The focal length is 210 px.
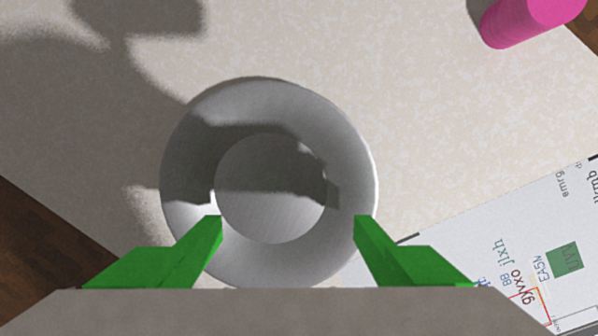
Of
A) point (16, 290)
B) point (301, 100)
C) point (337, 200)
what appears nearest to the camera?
point (301, 100)

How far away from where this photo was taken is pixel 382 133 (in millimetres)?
183

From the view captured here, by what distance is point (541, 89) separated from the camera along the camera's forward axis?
0.567 feet

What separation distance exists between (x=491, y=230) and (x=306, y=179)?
174 mm

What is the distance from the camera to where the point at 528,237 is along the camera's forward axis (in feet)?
0.631

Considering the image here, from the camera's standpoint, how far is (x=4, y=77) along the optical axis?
188mm

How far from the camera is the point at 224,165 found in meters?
0.189

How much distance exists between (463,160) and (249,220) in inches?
7.73

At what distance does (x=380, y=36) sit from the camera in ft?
0.562

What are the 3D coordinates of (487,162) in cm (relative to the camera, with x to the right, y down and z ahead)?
(16.3, -0.4, 18.4)

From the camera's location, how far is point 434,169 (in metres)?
0.186

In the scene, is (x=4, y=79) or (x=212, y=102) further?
(x=4, y=79)

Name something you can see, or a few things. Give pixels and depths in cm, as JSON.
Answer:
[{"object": "cylinder", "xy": [524, 20], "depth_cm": 13.7}, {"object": "plate", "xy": [269, 183], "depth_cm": 19.0}]

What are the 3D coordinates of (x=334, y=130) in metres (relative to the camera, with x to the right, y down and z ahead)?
(0.028, -0.030, 0.169)

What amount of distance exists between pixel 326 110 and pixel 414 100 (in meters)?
0.078

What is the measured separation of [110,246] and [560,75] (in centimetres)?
42.6

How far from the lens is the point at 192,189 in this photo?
18.6 centimetres

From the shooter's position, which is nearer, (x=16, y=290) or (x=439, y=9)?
(x=439, y=9)
